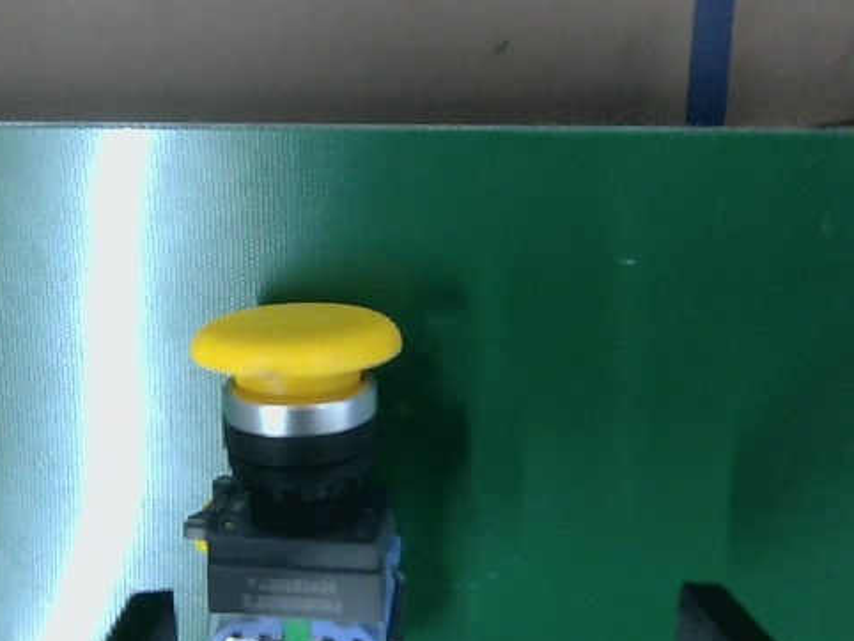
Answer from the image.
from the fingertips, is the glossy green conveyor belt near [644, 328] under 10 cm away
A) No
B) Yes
B)
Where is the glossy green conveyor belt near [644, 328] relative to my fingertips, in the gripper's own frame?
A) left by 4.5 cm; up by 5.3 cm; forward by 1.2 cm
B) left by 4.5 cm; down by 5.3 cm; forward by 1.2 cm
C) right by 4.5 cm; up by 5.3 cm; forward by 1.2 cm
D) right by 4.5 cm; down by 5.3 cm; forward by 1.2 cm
C)
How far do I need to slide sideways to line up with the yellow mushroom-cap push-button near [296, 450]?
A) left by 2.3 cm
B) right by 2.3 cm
A)
